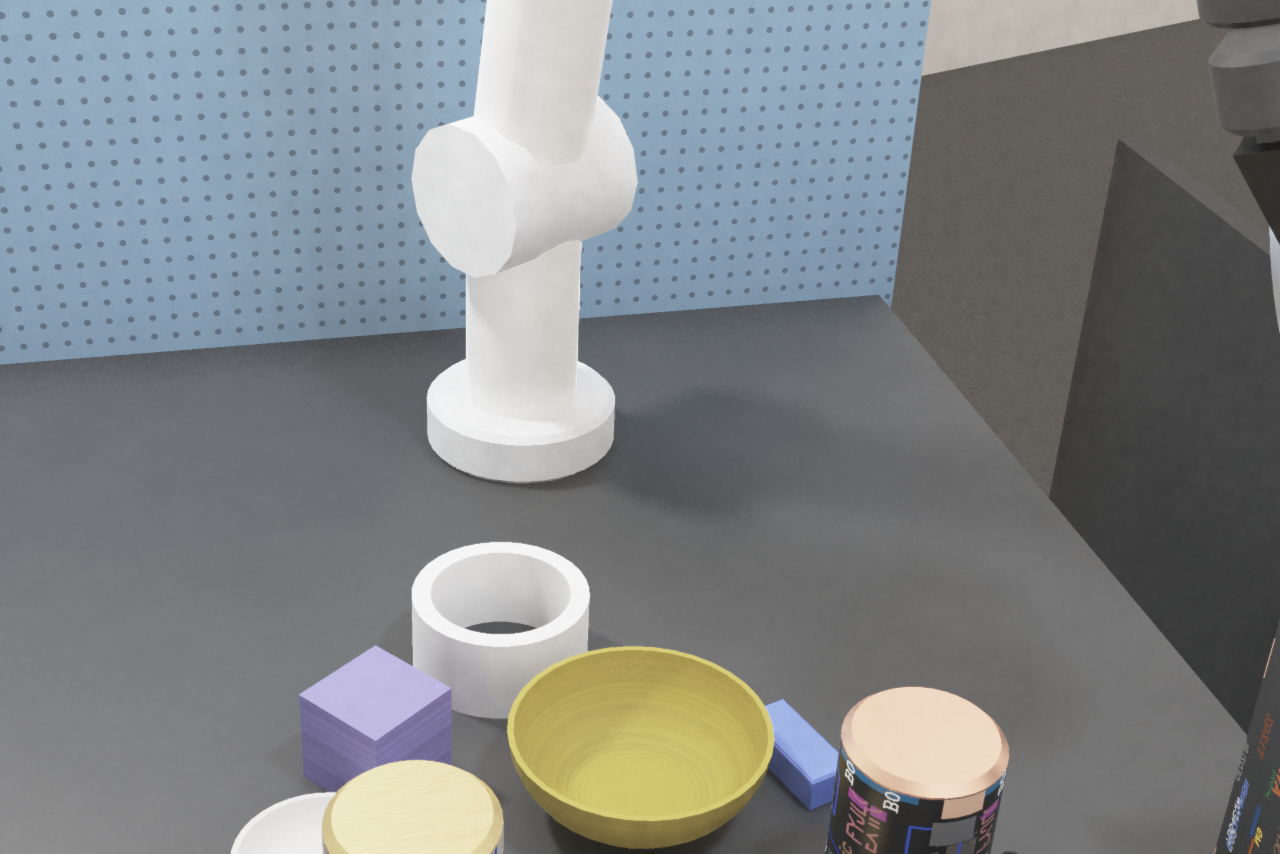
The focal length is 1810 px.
How far from the camera would you say the bowl at 640,745 is (cm)? Number only.

94.4

From where this photo was taken, how far away is the spot at 403,21 (cm)? Number only.

121.9

What's the distance to the spot at 521,100 from the camera position (cm)? Number only.

105.2

Distance of the block at 801,757 from the lens (cm)? Number only.

91.9

Is the spot at 619,803 further back in the scene than the spot at 599,586? (yes/no)

no

